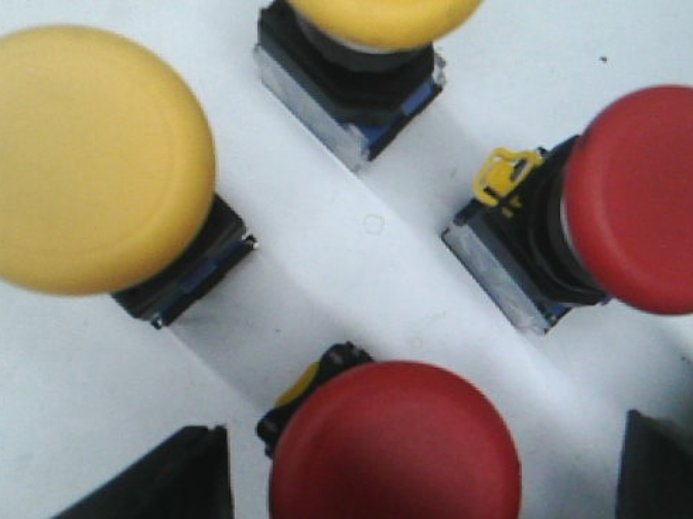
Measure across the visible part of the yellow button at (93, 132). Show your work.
Real size ≈ 3.7 cm
Endpoints: (93, 28), (93, 293)
Size in the image = 293 - 28 = 265 px
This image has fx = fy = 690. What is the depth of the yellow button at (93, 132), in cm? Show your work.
Distance = focal length * real size / size in the image = 690 * 3.7 / 265 = 9.6 cm
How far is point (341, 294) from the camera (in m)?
0.18
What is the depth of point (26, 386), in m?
0.16
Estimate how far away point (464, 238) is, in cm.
17.0
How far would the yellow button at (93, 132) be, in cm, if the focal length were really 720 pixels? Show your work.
Distance = focal length * real size / size in the image = 720 * 3.7 / 265 = 10.1 cm
